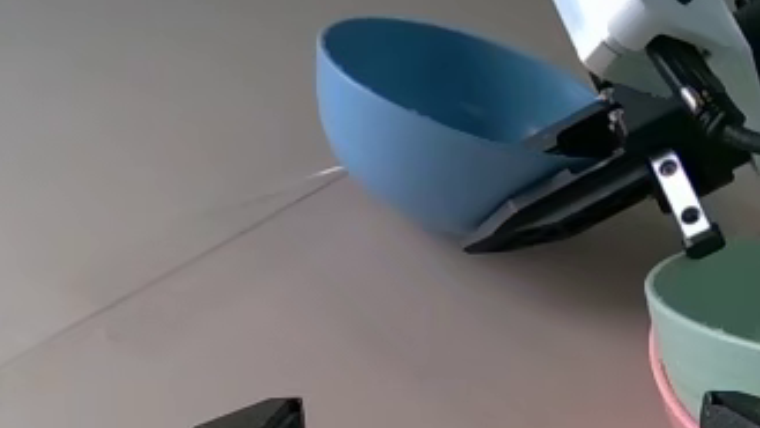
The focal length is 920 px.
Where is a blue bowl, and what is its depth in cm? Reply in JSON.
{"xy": [419, 128], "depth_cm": 32.0}
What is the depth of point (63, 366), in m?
0.313
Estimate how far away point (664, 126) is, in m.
0.296
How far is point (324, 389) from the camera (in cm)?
31.3
